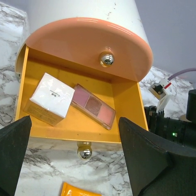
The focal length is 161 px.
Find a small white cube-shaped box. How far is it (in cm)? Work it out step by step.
Location: (52, 96)
Endpoints: (41, 119), (62, 82)
Size in the image = √((62 - 41)² + (119 - 82)²) = 43 px
Real size ≈ 6.9 cm
Distance from the camera = focal length × real size / size in the image = 161 × 6.9 / 43 = 25.8 cm
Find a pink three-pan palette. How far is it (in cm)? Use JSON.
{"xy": [93, 105], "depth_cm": 32.2}
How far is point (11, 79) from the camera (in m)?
0.37
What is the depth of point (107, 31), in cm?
20.4
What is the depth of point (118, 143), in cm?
24.1
